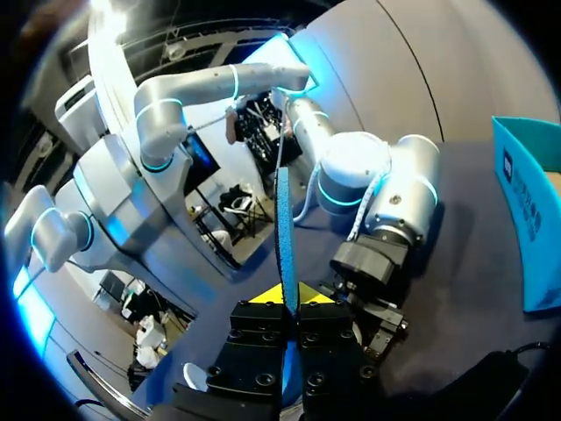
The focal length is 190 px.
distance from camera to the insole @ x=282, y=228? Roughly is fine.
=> Roughly 0.09 m
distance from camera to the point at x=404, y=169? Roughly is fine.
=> Roughly 0.22 m
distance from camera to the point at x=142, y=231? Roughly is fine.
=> Roughly 0.45 m
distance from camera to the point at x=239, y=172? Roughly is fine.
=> Roughly 3.02 m
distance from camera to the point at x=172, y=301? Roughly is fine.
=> Roughly 0.64 m
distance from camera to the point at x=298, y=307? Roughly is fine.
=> Roughly 0.09 m
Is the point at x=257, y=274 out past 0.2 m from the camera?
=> Yep
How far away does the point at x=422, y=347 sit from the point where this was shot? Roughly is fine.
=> Roughly 0.14 m
